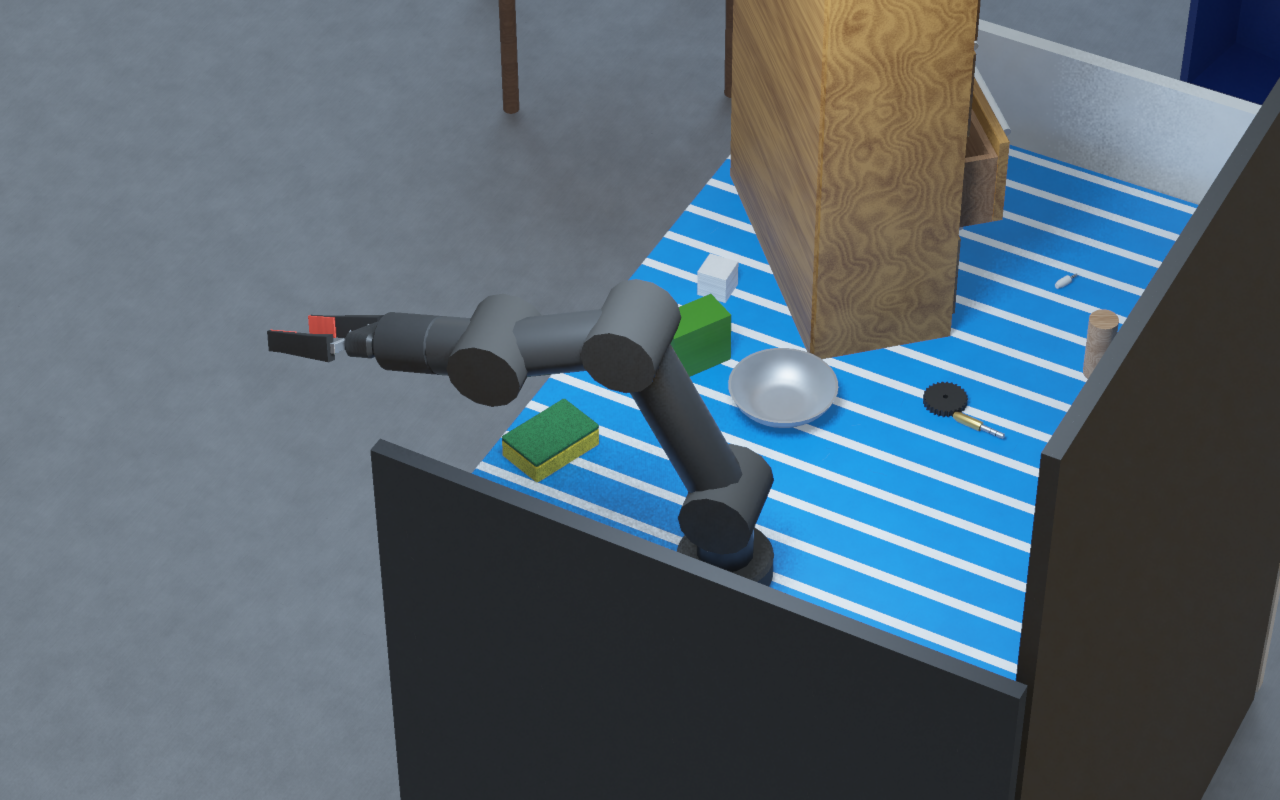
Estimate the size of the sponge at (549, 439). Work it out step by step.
Actual size ~ 10.3 cm
Edges: (513, 463), (587, 416)
Apparent size = sqrt((587 - 513)**2 + (463 - 416)**2) = 88 px
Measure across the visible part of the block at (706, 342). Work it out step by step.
Actual size ~ 8.4 cm
Edges: (689, 302), (716, 365)
Apparent size = sqrt((716 - 689)**2 + (365 - 302)**2) = 69 px
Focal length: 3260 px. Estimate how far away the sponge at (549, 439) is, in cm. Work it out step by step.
Distance = focal length * actual size / apparent size = 3260 * 10.3 / 88 = 381.6 cm
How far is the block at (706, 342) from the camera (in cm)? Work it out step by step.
Distance = focal length * actual size / apparent size = 3260 * 8.4 / 69 = 396.9 cm
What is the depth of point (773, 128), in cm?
382.6
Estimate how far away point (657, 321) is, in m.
3.373
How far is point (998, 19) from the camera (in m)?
5.730
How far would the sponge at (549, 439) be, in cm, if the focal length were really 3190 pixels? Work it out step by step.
Distance = focal length * actual size / apparent size = 3190 * 10.3 / 88 = 373.4 cm
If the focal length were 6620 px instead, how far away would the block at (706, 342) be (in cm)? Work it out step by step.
Distance = focal length * actual size / apparent size = 6620 * 8.4 / 69 = 805.9 cm
